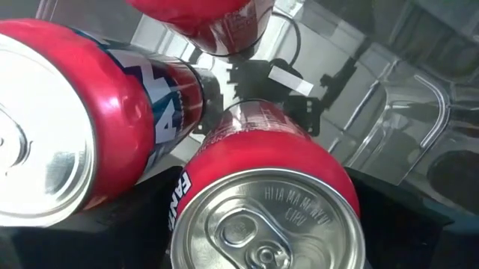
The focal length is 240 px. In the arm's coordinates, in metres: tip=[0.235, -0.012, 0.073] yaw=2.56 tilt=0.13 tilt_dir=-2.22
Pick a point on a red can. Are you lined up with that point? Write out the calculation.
Red can: pixel (263, 196)
Going straight down, the gripper lands at: (264, 178)
Offset right in the picture ≈ -0.004 m
Offset up in the picture ≈ 0.013 m (measured in the arm's xy plane; from this camera angle, the point appears below the landing spot)
Picture right, in the arm's axes = (cos(yaw), sin(yaw)) = (cos(2.56), sin(2.56)) = (-0.836, 0.549)
Picture up, in the arm's axes = (-sin(yaw), cos(yaw)) = (-0.549, -0.836)
Move = offset right × picture right + offset up × picture up = -0.004 × (-0.836, 0.549) + 0.013 × (-0.549, -0.836) = (-0.004, -0.013) m
New position = tip + move = (0.235, -0.012) + (-0.004, -0.013) = (0.231, -0.025) m
Distance to move = √((-0.004)² + (-0.013)²) = 0.014 m
Lined up (within 0.02 m)? 0.014 < 0.02, so yes
